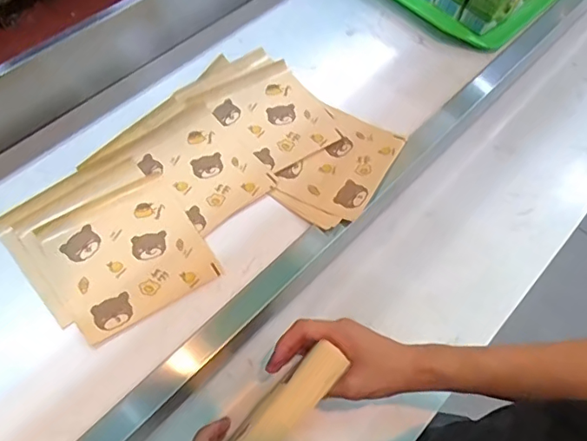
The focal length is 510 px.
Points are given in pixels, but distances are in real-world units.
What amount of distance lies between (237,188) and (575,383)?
0.363m

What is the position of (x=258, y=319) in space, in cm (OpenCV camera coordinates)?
(-4.1, 11.5, 59.4)

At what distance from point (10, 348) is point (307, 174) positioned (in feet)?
1.116

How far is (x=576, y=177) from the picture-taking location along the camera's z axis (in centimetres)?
75.8

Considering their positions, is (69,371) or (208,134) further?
(208,134)

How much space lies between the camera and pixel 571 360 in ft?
1.338

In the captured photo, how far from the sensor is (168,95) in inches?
23.87

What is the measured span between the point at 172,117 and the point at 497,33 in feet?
1.483

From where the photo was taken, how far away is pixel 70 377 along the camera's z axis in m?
0.454

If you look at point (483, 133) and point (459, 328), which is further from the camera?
point (483, 133)

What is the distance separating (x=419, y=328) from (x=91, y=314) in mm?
377

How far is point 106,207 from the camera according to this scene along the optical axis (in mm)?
539

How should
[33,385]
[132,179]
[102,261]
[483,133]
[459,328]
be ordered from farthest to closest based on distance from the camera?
[483,133] > [459,328] > [132,179] > [102,261] > [33,385]

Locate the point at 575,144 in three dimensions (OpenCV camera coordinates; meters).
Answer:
(0.432, -0.116, 0.779)

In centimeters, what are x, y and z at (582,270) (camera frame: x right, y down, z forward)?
(91.7, 15.9, 161.4)

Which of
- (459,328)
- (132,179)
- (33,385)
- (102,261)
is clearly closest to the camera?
(33,385)

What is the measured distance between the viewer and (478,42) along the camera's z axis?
68.1 centimetres

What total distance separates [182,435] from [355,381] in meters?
0.206

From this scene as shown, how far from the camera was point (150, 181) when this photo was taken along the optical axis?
0.558 m

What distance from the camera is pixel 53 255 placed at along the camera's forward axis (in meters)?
0.508

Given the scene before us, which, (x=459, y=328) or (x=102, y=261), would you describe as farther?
(x=459, y=328)

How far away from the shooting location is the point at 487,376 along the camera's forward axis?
0.435 metres

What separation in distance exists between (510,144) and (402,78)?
22.9 cm
